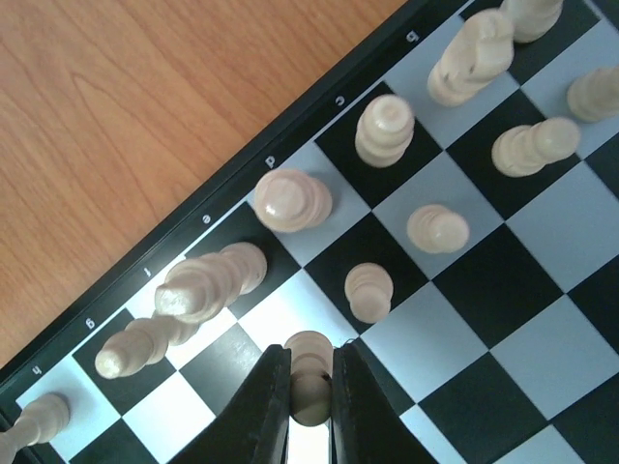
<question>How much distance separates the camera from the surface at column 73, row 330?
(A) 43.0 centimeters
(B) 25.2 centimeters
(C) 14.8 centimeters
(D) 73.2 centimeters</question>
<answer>(C)</answer>
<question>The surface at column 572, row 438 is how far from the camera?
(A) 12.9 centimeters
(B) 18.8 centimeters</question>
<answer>(A)</answer>
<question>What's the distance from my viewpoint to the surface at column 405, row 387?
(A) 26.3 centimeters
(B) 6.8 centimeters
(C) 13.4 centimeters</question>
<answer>(C)</answer>
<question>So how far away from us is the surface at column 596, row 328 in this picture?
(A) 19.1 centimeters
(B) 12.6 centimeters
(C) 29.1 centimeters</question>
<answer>(B)</answer>
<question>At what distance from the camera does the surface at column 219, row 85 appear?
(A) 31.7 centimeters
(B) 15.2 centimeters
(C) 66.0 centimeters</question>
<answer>(B)</answer>
